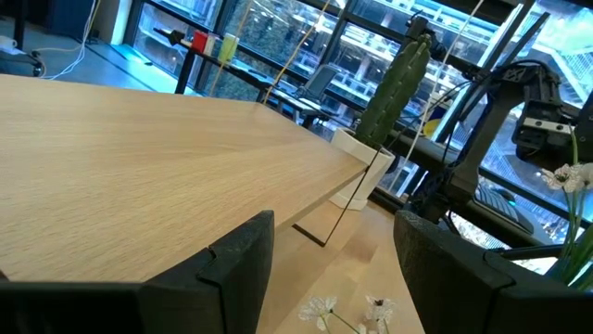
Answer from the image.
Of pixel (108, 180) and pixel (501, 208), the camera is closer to pixel (108, 180).
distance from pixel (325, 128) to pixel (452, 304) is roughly 87.9 in
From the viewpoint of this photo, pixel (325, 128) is 89.3 in away.
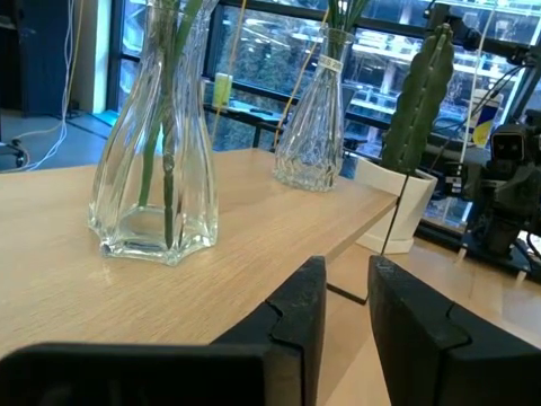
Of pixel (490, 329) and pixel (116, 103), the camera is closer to pixel (490, 329).
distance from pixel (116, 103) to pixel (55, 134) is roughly 28.6 in
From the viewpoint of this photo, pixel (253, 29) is 133.3 in away.
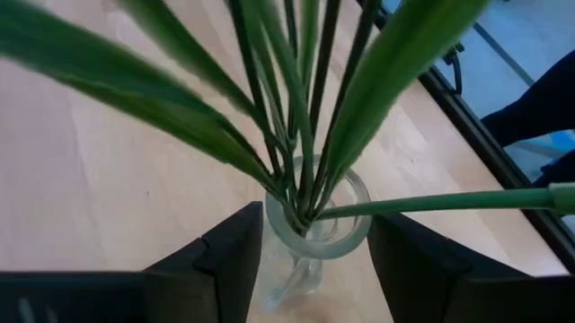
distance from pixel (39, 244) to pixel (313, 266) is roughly 7.7 in
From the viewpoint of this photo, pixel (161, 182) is 9.3 in away.
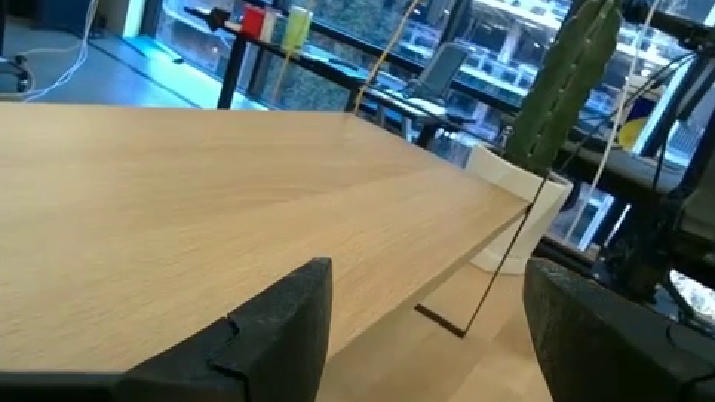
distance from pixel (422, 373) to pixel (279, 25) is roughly 83.9 in
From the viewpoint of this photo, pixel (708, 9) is 102.6 in away.
